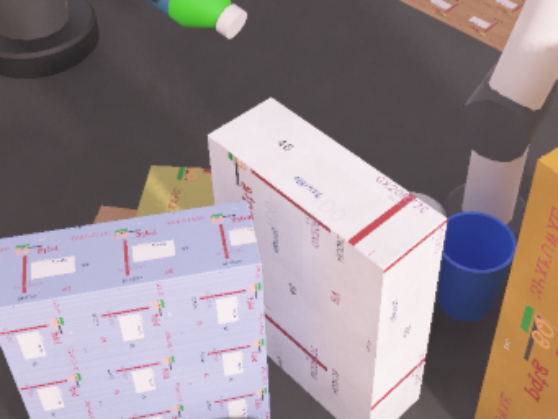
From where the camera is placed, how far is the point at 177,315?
21.88 inches

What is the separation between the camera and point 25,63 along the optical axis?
968mm

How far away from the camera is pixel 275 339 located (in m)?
0.70

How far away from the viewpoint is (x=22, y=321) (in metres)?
0.53

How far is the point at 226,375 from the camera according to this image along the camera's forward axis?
61.5 centimetres

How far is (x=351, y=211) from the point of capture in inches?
21.66

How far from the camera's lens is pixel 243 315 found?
0.57 m

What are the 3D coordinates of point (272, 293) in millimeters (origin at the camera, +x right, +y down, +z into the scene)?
(-4, 62, 659)

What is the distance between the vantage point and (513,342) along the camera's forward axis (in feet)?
1.84

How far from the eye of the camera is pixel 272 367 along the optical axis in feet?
2.37
